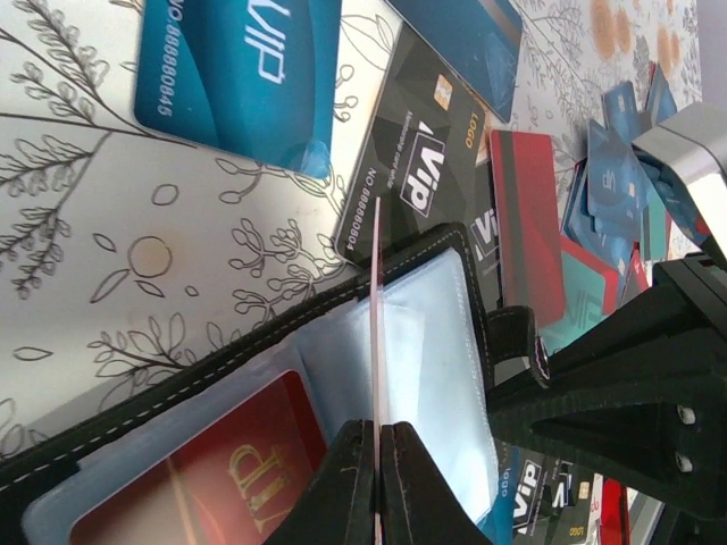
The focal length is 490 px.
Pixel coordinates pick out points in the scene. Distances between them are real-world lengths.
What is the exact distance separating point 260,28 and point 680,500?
0.649ft

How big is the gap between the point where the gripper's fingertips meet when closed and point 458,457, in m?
0.081

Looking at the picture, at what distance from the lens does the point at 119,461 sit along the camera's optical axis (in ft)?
0.300

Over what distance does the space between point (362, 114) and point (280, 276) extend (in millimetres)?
58

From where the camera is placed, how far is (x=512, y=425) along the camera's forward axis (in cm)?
18.1

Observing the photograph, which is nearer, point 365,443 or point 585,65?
point 365,443

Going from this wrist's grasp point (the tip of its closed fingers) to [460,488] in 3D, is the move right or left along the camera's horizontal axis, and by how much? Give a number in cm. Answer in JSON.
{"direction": "right", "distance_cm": 3.0}

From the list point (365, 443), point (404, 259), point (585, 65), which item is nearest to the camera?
point (365, 443)

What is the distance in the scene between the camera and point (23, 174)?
3.46 inches

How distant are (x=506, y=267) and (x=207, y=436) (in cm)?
14.2

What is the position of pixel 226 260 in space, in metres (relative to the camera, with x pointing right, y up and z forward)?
(-0.032, 0.003, 0.117)

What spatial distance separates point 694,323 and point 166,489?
6.69 inches

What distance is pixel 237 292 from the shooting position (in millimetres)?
119

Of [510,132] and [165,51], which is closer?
[165,51]

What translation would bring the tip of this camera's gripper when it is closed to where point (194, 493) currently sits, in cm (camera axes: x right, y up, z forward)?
(-3.8, -1.1, 0.5)

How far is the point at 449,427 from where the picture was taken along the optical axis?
0.533 feet

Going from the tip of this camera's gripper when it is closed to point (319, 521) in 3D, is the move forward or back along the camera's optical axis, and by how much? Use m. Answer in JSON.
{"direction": "back", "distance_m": 0.036}

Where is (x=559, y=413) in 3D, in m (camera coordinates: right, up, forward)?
(0.069, -0.050, 0.172)

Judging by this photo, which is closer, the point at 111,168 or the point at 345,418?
the point at 111,168

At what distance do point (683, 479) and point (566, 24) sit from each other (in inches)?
8.81

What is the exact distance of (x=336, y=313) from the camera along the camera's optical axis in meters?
0.132

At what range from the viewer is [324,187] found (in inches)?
5.45

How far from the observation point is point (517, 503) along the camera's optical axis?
21.4 cm

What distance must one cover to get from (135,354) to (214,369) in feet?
0.053

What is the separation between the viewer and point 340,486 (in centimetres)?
6.7

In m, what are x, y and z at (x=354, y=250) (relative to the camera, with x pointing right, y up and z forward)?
(-0.002, 0.007, 0.146)

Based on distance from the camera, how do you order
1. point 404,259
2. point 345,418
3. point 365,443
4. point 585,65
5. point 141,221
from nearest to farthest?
1. point 365,443
2. point 141,221
3. point 345,418
4. point 404,259
5. point 585,65
